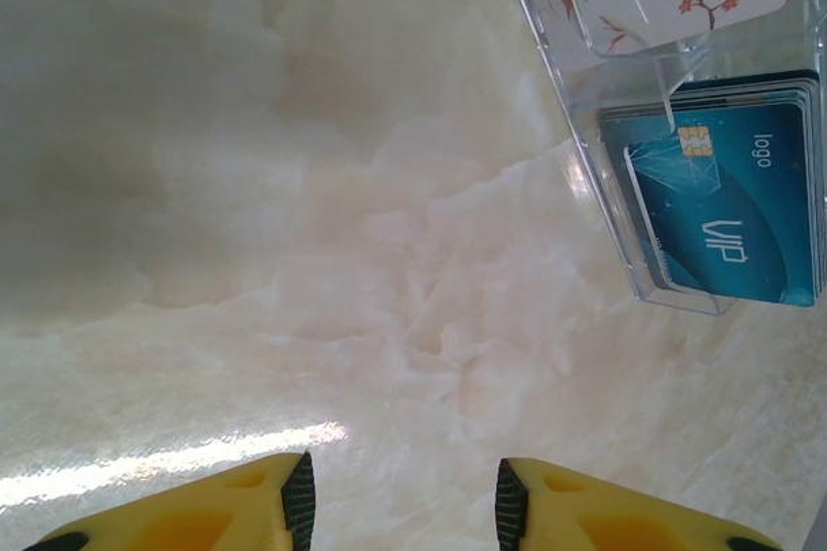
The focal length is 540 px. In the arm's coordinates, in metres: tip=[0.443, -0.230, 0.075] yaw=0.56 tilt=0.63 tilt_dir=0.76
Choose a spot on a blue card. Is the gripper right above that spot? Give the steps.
Blue card: at (724, 214)
Going straight down, the gripper lands at: (278, 360)
Gap right in the image ≈ 0.140 m
Gap up in the image ≈ 0.029 m
Image right, in the arm's axes = (cos(yaw), sin(yaw)) = (cos(0.56), sin(0.56)) = (0.847, 0.531)
Image up, in the arm's axes = (-sin(yaw), cos(yaw)) = (-0.531, 0.847)
Move = gap right * image right + gap up * image up = 0.140 * (0.847, 0.531) + 0.029 * (-0.531, 0.847) = (0.103, 0.099) m
New position = tip + move = (0.443, -0.230) + (0.103, 0.099) = (0.546, -0.131) m
Distance to move = sqrt(0.103^2 + 0.099^2) = 0.143 m
Lined up (within 0.02 m)? 0.143 >= 0.02, so no
